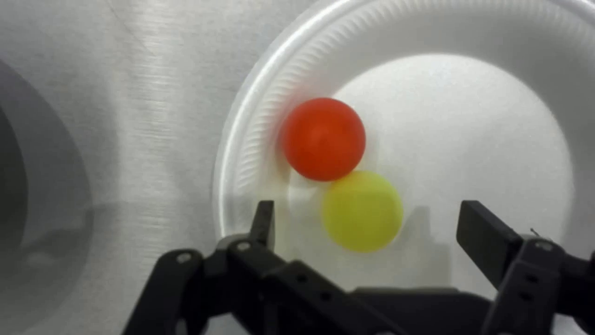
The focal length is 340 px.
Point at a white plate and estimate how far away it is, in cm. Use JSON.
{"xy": [478, 140], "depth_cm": 18.1}
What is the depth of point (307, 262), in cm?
19.7
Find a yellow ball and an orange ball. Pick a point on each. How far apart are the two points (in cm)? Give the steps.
Yellow ball: pixel (362, 211), depth ≈ 16.8 cm
Orange ball: pixel (323, 138), depth ≈ 15.2 cm
Gap in the image plane ≈ 4.0 cm
Depth gap = 16.8 - 15.2 = 1.6 cm
Straight-line distance = √(gap in the image plane² + depth gap²) = √(4.0² + 1.6²) = 4.3 cm
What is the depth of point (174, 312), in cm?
8.6
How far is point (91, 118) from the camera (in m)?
0.185
